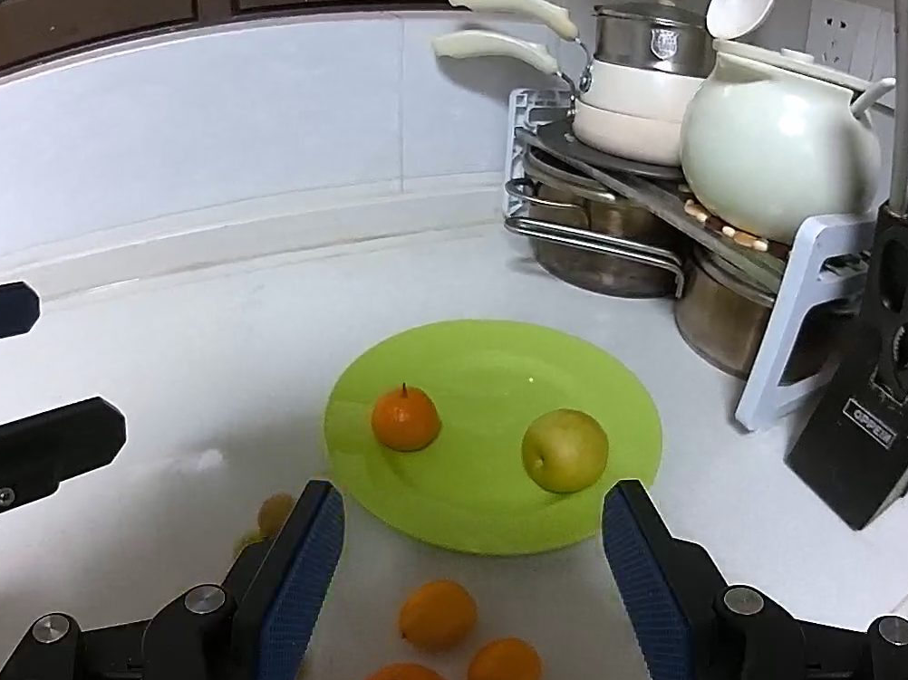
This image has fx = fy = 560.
(1) Would the green plate go between two walls 10 centimeters apart?
Solution: No
(2) Could you tell me whether the yellow-green pear would fit into a gap 8 centimeters wide?
Solution: Yes
(3) What's the camera's distance to the yellow-green pear? Report lengths in centimetres. Tell me briefly.
Solution: Maybe 30.4 centimeters.
(4) What's the camera's distance to the green plate? Report lengths in centimetres. Tell me briefly.
Solution: Looks like 43.1 centimeters.
